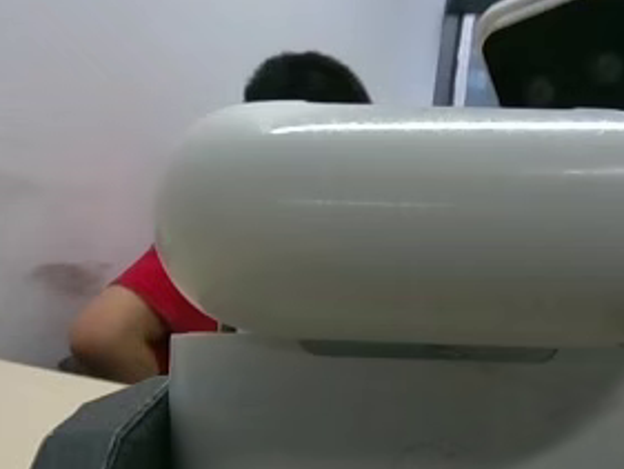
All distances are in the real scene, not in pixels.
As the crow flies, pixel (312, 425) to pixel (405, 401) is 1.0 centimeters.
Along the camera's viewing axis, pixel (183, 363) is 9.1 centimeters out.
The camera sees pixel (240, 394) at a depth of 8.8 centimeters.
The camera depth at pixel (312, 425) is 8.7 centimeters.
Between pixel (394, 265) and pixel (240, 394), the distance is 2.2 centimeters.
From where the picture was taken, pixel (394, 265) is about 7.8 centimeters away.
The z-distance from the camera to pixel (594, 310) is 7.8 centimeters.
The camera is separated from pixel (405, 401) by 8.6 centimeters.
